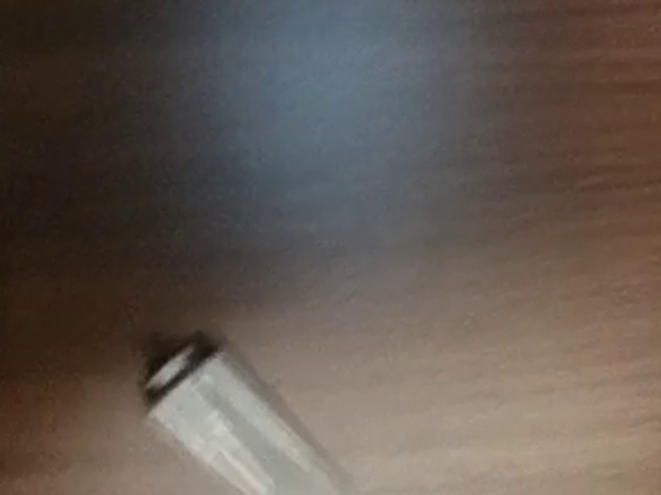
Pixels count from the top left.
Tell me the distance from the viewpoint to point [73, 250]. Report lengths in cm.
17.6

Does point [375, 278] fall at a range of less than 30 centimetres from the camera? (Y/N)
Y

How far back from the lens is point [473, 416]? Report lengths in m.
0.203

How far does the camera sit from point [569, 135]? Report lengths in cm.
20.2

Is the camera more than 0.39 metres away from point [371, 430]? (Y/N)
N

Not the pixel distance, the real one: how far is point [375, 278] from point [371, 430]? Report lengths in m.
0.040

